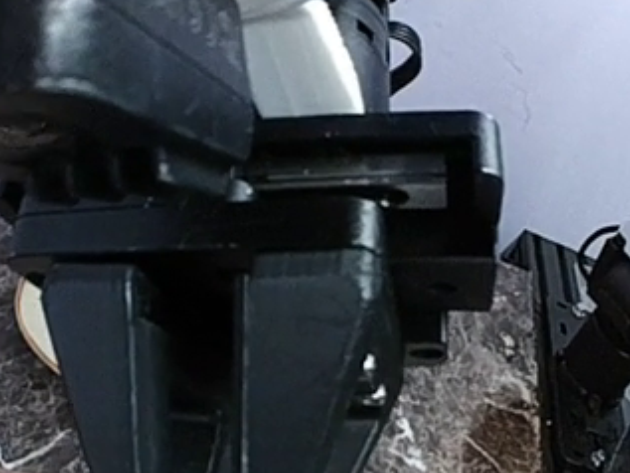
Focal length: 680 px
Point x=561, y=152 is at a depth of 68.2 centimeters.
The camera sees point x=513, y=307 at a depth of 60.5 centimeters.
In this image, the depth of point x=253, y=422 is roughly 10.6 centimeters.
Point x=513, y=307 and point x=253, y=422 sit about 53.5 centimeters from each other.
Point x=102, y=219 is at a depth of 12.0 centimeters.
